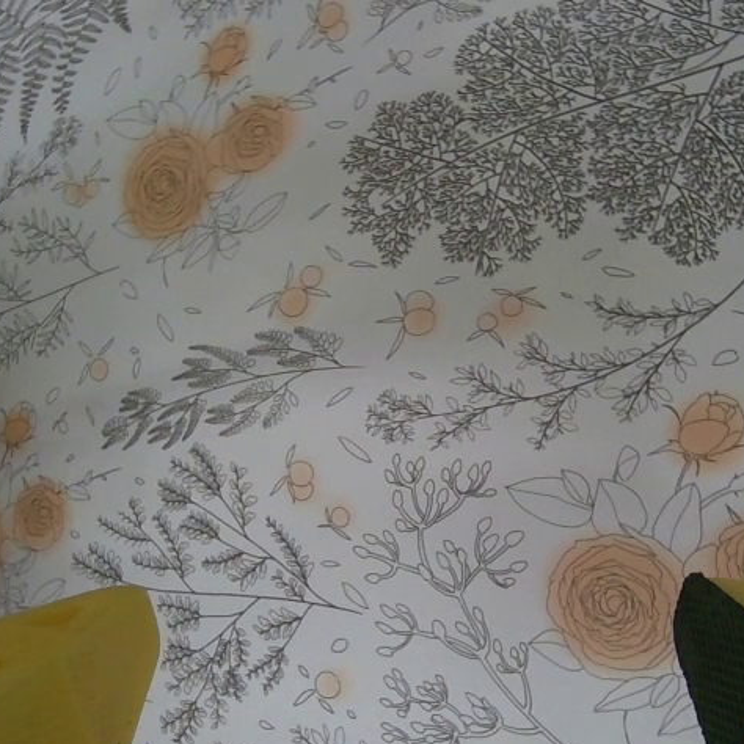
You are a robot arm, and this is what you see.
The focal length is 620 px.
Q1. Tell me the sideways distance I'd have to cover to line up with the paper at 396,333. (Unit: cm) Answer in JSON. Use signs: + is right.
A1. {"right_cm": -0.6}

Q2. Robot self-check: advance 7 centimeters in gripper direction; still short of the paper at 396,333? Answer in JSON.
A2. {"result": true}

